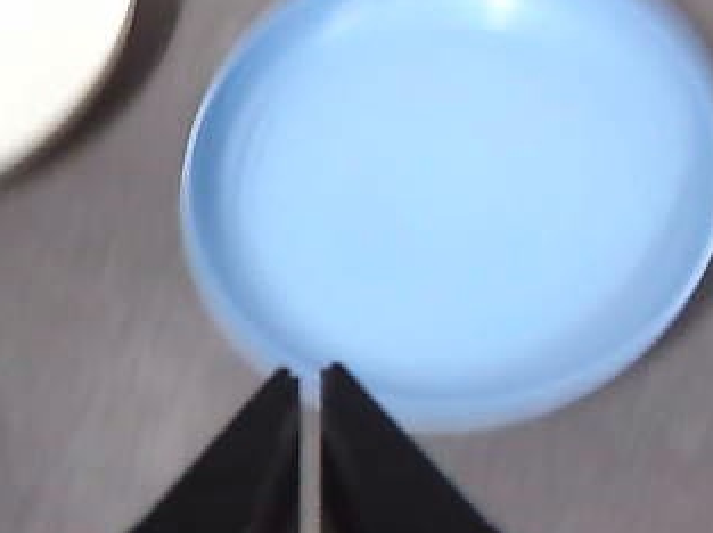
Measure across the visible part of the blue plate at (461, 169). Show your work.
Actual span ≈ 19.9 cm
Opposite edges: (219, 72), (702, 275)
Span in the image = √((702 - 219)² + (275 - 72)²) = 524 px
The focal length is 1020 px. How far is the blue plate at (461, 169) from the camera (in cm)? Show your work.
Distance from the camera = focal length × actual span / span in the image = 1020 × 19.9 / 524 = 38.7 cm
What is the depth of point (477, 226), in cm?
38.6
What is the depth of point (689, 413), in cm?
34.0
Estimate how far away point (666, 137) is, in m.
0.379
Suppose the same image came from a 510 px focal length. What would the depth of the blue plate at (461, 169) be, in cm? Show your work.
Distance from the camera = focal length × actual span / span in the image = 510 × 19.9 / 524 = 19.4 cm
